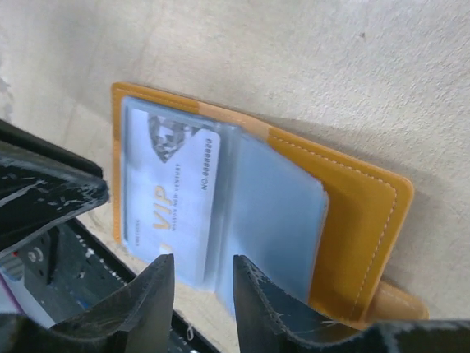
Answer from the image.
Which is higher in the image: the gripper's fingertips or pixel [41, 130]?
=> pixel [41, 130]
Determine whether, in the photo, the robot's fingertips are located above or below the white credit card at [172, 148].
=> below
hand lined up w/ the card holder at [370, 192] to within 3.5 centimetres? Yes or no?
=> no
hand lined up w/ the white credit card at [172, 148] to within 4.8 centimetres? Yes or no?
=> yes
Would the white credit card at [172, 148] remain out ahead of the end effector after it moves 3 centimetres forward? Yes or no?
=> yes
